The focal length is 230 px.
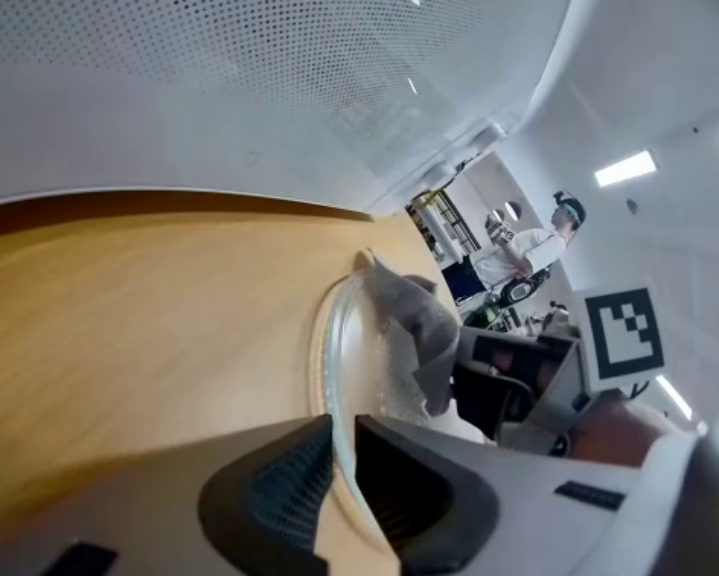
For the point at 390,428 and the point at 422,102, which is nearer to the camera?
the point at 390,428

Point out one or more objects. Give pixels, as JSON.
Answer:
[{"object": "cloth", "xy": [415, 326]}]

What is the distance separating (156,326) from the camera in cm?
7.1

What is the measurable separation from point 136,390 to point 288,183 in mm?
137

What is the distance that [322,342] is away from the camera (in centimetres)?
13.9

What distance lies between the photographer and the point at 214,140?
7.7cm

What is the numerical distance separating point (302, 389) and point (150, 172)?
0.123 meters

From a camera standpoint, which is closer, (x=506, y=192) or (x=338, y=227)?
(x=338, y=227)

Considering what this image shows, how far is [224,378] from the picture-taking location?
0.274ft

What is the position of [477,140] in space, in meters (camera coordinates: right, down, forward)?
(0.138, -0.171, 0.232)

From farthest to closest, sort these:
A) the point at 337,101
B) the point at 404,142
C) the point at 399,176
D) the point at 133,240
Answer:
the point at 399,176
the point at 404,142
the point at 337,101
the point at 133,240

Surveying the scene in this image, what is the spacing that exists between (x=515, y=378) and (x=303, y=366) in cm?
14.8

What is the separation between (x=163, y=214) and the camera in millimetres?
94

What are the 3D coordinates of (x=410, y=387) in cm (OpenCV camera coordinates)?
(4.5, 8.4, 18.4)

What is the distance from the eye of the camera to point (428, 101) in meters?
0.132

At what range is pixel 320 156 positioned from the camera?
132 millimetres

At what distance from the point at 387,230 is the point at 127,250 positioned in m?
0.374

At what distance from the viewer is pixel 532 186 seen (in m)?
3.367
